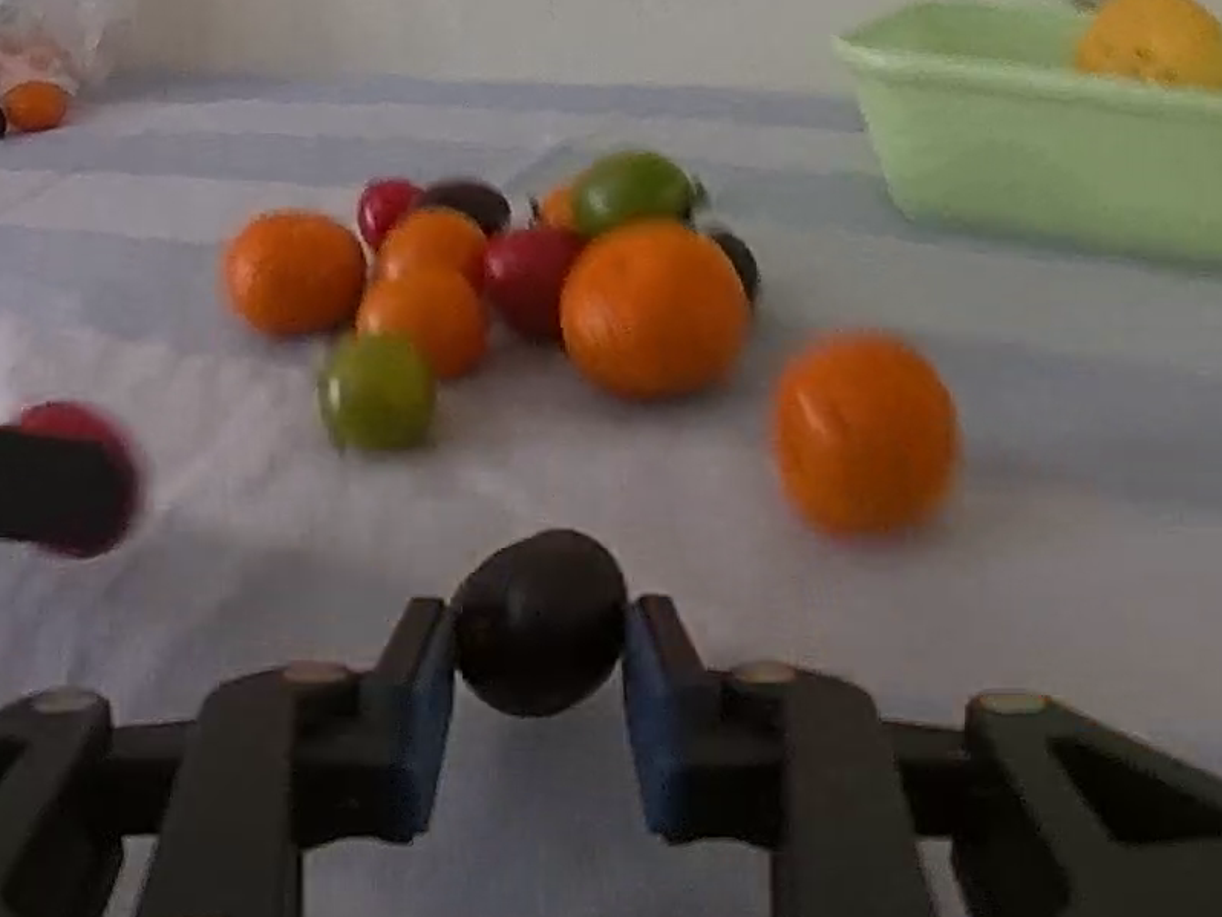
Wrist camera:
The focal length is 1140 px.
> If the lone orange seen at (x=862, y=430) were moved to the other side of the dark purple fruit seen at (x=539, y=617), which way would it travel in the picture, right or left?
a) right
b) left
b)
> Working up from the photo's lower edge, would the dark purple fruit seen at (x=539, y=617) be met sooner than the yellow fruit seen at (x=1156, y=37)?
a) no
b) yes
b)
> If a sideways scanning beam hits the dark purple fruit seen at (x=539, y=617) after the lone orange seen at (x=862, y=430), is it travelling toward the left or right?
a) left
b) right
a)
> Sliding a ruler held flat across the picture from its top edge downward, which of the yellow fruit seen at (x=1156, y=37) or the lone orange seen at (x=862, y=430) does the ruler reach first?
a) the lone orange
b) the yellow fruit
b)
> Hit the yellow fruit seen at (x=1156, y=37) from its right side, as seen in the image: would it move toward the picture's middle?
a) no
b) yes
b)
